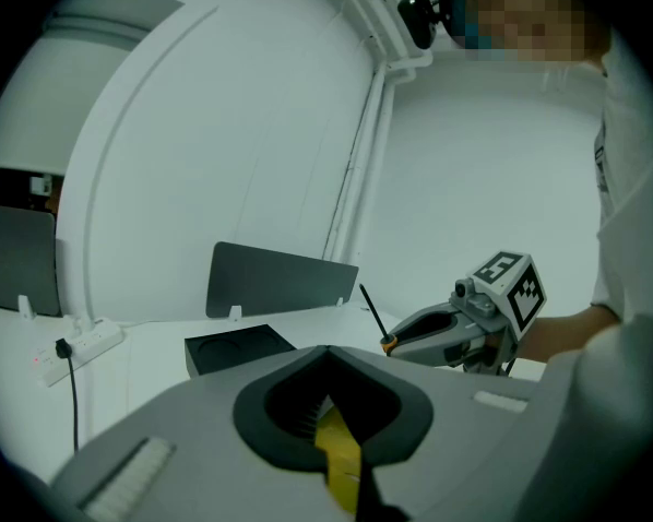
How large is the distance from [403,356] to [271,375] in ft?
0.480

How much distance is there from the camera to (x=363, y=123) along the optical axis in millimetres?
890

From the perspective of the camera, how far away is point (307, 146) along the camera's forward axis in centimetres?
67.2

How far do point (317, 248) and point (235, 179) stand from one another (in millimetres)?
509

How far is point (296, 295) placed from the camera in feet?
2.218

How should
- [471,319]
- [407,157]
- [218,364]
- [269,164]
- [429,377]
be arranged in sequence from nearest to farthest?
1. [429,377]
2. [471,319]
3. [218,364]
4. [269,164]
5. [407,157]

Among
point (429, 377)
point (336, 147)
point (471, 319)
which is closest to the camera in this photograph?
point (429, 377)

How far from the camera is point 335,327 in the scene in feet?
2.185

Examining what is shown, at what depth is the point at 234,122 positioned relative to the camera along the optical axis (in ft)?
1.376

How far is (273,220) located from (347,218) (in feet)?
1.356

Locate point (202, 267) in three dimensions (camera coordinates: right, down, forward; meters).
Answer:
(-0.406, 0.018, 0.467)

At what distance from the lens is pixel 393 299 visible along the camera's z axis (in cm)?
102.2

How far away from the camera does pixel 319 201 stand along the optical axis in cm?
80.8

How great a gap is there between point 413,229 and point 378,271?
360 mm

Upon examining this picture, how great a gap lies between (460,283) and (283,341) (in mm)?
357

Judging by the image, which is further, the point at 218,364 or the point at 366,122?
the point at 366,122

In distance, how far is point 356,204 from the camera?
3.495 ft

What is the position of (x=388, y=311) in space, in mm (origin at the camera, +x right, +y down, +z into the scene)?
(412, 338, 1034)

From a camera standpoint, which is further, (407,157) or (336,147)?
(407,157)

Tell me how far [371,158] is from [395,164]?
0.642 ft

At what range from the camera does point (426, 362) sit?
140 mm

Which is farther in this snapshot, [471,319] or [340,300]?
[340,300]

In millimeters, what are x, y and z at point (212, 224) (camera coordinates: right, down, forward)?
(-368, -120, 466)
